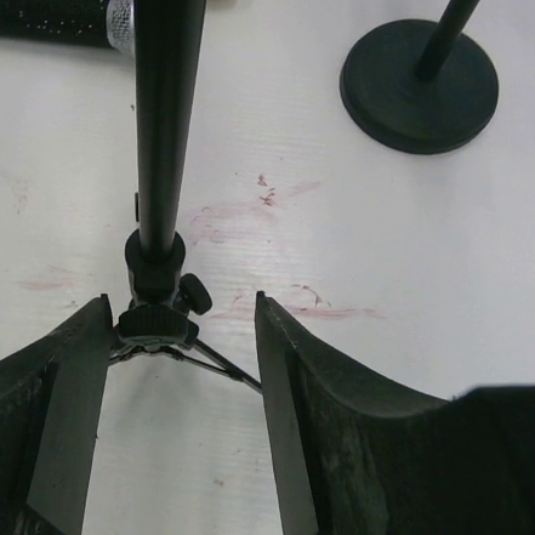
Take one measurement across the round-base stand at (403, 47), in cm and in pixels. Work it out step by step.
Actual size ≈ 10.0 cm
Endpoints: (355, 42), (488, 56)
Size in the image = √((488 − 355)² + (56 − 42)²) = 134 px
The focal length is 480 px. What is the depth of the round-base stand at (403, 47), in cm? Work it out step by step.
Depth = focal length × actual size / size in the image = 480 × 10.0 / 134 = 35.8 cm
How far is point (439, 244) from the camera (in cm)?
32.6
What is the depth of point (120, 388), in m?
0.299
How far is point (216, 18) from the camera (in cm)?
39.5
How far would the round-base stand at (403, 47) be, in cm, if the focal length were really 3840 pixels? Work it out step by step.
Depth = focal length × actual size / size in the image = 3840 × 10.0 / 134 = 286.6 cm
